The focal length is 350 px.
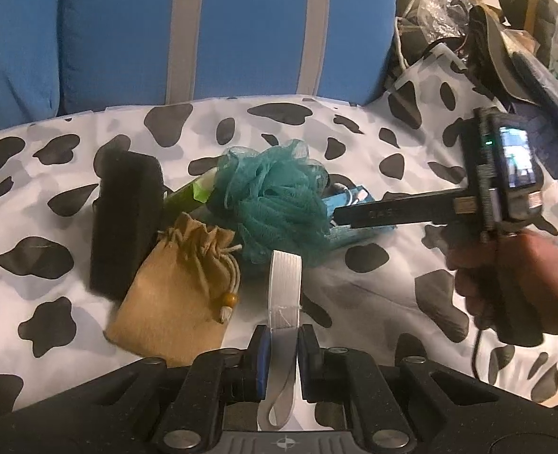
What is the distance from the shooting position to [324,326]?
0.31 meters

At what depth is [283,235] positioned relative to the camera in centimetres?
28.5

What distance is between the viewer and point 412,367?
0.09 metres

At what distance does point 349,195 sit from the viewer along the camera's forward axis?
429 mm

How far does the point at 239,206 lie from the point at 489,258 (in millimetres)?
201

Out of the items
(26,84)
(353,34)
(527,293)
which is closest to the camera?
(527,293)

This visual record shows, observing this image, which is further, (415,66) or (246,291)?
(415,66)

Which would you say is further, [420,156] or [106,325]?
[420,156]

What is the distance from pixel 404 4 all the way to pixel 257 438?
2.802 feet

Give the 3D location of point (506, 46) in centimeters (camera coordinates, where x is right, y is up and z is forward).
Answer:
(48.7, 40.4, 57.6)

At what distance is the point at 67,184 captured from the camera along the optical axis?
0.36 meters

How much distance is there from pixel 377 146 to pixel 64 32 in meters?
0.52

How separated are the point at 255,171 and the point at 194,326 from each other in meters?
0.14

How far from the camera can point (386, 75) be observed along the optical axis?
2.086ft

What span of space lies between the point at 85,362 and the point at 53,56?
441 mm

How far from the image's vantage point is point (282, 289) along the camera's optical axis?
0.14m

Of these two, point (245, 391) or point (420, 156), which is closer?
point (245, 391)

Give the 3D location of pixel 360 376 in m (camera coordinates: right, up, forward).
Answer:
(0.021, -0.038, 0.082)

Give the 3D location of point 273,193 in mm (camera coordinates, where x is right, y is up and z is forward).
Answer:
(-5, 28, 292)

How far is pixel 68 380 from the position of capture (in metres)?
0.22

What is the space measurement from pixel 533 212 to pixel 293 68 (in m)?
0.46

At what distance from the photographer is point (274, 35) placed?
1.674 ft

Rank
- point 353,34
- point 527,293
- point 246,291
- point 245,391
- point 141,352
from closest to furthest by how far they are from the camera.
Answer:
1. point 245,391
2. point 527,293
3. point 141,352
4. point 246,291
5. point 353,34
